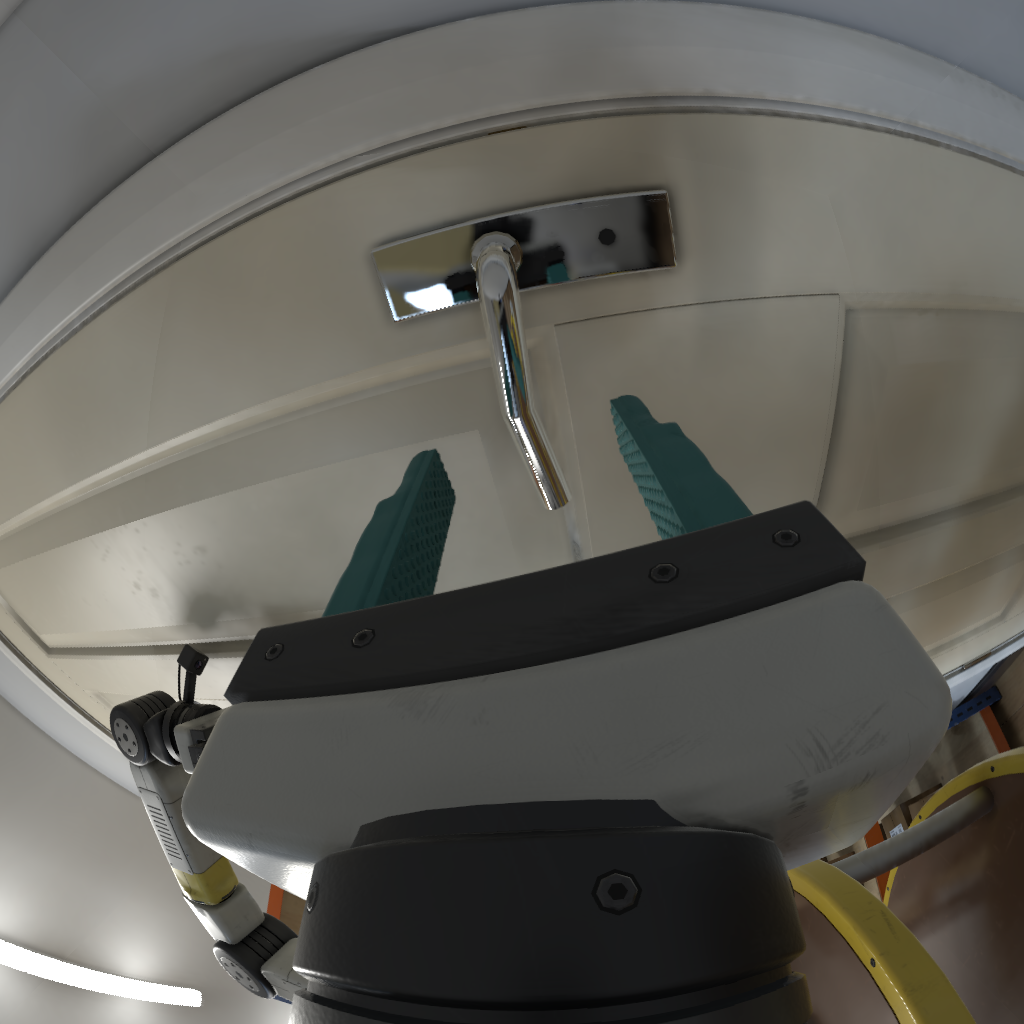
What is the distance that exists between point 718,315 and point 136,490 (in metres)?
0.438

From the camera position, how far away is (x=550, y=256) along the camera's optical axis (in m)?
0.204

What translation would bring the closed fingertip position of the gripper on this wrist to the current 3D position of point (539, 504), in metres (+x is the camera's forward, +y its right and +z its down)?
(0.133, 0.012, 0.019)

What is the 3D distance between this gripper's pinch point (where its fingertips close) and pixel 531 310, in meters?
0.090

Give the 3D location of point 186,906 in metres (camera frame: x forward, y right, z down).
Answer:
(1.013, -1.244, 1.508)

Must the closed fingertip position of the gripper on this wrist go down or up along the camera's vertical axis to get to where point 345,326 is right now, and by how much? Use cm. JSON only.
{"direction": "up", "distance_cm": 7.5}

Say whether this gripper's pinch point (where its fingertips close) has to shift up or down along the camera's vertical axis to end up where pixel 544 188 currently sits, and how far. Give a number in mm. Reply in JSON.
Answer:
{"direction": "up", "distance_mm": 130}

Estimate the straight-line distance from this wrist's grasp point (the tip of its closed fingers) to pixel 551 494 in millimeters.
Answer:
44

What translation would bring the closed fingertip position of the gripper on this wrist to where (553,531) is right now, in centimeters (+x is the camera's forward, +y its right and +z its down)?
(15.0, 2.3, 3.8)

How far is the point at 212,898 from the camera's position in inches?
13.28

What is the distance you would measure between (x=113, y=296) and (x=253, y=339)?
0.111 metres

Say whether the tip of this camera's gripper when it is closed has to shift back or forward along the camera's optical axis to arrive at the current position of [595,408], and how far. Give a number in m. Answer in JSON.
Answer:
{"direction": "forward", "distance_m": 0.078}

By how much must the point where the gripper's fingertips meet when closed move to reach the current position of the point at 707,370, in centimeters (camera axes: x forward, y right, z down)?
(6.3, 10.6, -5.7)

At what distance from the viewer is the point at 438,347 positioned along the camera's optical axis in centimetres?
23.7

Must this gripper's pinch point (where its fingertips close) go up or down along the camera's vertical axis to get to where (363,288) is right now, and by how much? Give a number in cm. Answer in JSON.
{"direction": "up", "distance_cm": 9.1}

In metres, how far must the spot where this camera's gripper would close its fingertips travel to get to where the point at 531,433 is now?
0.018

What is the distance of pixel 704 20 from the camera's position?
11.4 cm

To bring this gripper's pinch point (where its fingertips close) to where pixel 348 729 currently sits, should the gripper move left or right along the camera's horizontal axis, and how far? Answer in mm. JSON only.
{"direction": "left", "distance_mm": 30}

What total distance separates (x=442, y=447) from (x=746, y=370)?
0.190 m

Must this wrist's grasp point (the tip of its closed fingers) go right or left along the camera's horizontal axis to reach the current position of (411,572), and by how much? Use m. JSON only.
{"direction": "left", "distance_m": 0.035}
